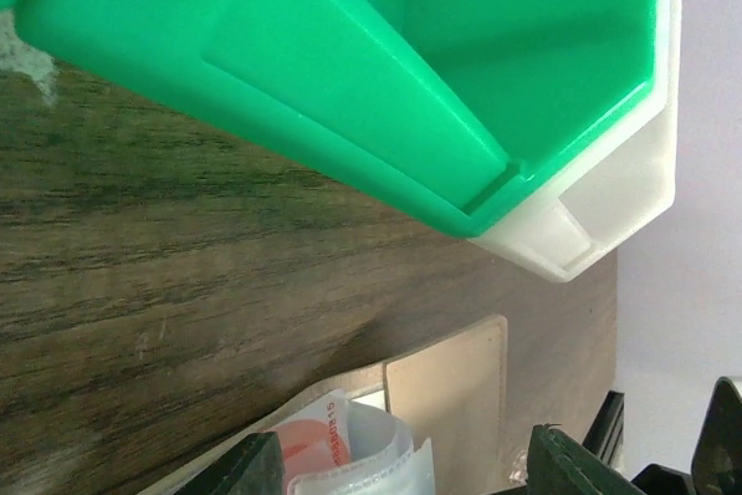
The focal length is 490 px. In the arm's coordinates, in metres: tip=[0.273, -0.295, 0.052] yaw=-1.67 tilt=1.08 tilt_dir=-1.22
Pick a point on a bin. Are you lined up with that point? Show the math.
Bin: pixel (487, 106)
Where the gripper would land if it went straight down: (296, 436)
Offset right in the image ≈ 0.058 m
Offset up in the image ≈ 0.085 m
Image right, in the arm's axes = (cos(yaw), sin(yaw)) = (cos(-1.67), sin(-1.67)) = (-0.099, -0.995)
Image up, in the arm's axes = (-sin(yaw), cos(yaw)) = (0.995, -0.099)
Move = offset right × image right + offset up × image up = 0.058 × (-0.099, -0.995) + 0.085 × (0.995, -0.099) = (0.079, -0.066) m
New position = tip + move = (0.273, -0.295) + (0.079, -0.066) = (0.352, -0.361) m
Length of the move = √(0.079² + (-0.066)²) = 0.103 m
Lined up (within 0.02 m)? 0.103 ≥ 0.02, so no
